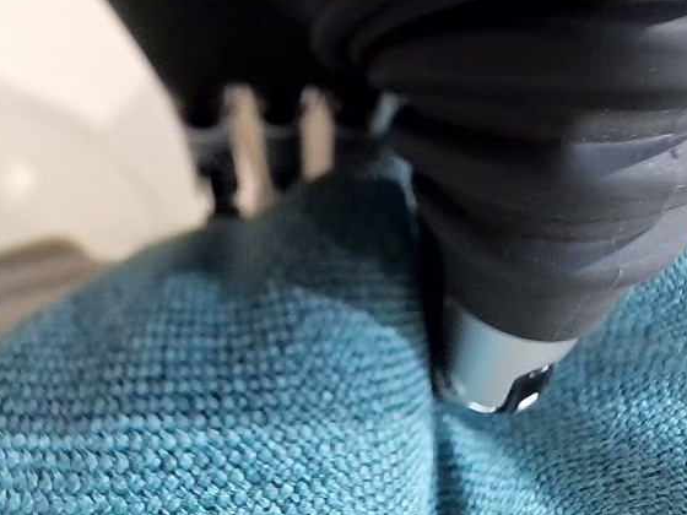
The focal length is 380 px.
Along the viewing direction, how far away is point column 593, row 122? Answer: Approx. 1.9 inches
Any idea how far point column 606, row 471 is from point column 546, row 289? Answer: Approx. 2.0 inches
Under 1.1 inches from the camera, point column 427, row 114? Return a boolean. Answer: False
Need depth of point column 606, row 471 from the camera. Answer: Approx. 3.2 inches
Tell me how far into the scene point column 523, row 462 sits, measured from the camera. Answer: Approx. 3.3 inches
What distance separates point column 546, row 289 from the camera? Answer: Approx. 2.5 inches
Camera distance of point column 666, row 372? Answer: Approx. 3.2 inches
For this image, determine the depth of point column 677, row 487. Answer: Approx. 3.0 inches
